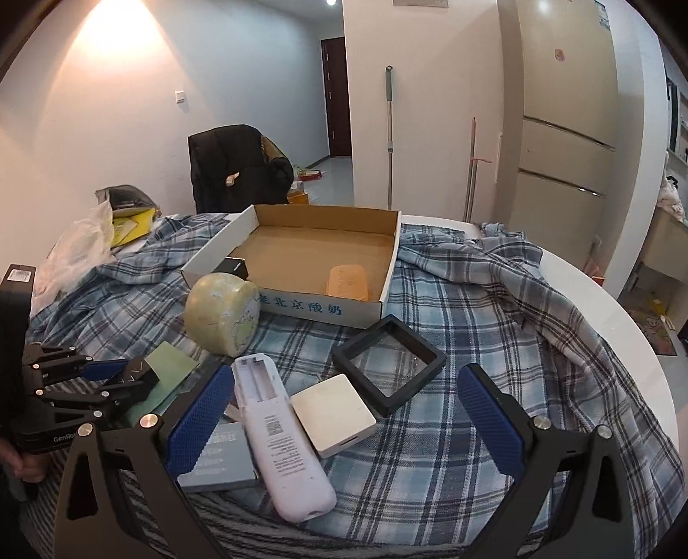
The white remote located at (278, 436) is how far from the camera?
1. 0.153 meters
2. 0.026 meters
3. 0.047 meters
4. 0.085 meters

1

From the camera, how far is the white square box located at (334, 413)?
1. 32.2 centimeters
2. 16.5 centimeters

2

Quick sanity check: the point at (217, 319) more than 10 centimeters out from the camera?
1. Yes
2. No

1

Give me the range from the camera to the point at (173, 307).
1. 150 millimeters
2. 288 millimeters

2

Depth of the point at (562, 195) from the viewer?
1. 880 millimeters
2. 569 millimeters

1

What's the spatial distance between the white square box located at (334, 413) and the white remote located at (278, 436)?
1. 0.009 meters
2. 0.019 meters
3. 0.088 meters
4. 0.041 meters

4

